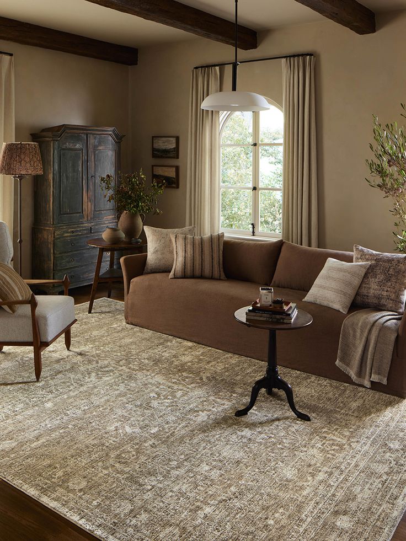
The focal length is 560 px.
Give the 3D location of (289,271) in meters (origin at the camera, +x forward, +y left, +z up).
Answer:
(4.71, -0.74, -0.01)

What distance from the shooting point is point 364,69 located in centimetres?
544

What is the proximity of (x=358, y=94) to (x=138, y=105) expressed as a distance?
3.05 m

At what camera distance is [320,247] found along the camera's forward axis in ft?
19.7

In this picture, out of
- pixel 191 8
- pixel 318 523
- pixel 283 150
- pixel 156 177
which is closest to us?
pixel 318 523

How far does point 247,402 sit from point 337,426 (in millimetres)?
587

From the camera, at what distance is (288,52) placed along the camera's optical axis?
589cm

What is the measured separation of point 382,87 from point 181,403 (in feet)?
12.1

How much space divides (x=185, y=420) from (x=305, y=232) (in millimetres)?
3145

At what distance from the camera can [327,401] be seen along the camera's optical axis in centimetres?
358

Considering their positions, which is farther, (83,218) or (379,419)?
(83,218)

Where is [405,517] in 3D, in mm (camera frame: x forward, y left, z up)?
(2439, -889, -1086)

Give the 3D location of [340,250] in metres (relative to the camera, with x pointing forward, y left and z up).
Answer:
(5.84, -1.44, 0.21)

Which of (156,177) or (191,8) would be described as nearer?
(191,8)

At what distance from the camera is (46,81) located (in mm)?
6336

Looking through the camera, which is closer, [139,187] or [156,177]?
[139,187]

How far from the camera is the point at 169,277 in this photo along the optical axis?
5.02 m

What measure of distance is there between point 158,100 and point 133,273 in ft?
9.49

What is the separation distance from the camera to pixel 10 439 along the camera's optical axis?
3047mm

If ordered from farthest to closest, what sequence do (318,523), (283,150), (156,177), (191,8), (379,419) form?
(156,177) → (283,150) → (191,8) → (379,419) → (318,523)

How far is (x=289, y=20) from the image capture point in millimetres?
5633

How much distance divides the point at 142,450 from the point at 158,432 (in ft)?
0.72

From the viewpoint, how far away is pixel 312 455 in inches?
115
